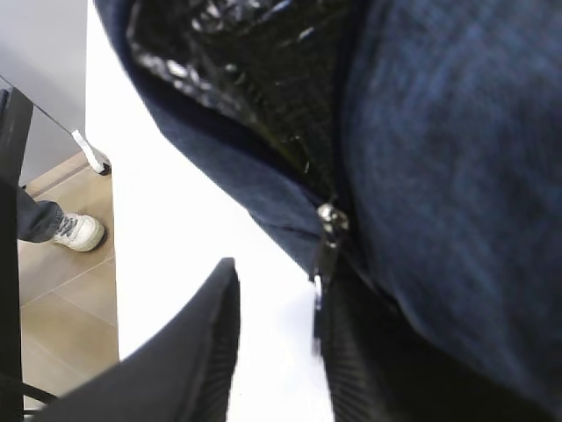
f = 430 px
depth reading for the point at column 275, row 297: 0.7 ft
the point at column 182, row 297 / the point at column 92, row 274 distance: 4.6 ft
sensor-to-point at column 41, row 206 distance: 5.2 ft
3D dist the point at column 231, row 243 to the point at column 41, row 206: 5.2 ft
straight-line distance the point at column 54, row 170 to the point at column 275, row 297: 6.8 ft
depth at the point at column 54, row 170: 6.6 ft
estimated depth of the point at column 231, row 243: 0.8 ft
